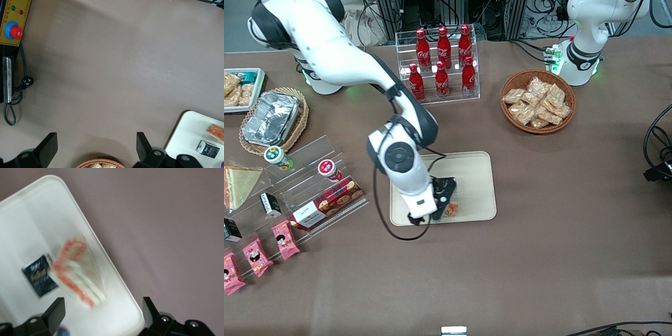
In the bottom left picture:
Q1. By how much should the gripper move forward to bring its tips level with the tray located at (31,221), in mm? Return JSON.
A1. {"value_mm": 145}

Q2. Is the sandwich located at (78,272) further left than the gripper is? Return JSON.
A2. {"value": true}

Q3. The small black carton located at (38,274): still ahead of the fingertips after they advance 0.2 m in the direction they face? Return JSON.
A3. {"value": false}

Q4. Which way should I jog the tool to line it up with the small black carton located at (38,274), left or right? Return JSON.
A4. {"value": "left"}

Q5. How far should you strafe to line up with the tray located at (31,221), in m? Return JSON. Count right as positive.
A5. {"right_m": -0.167}

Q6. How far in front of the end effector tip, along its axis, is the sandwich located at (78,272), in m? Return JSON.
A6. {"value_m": 0.057}

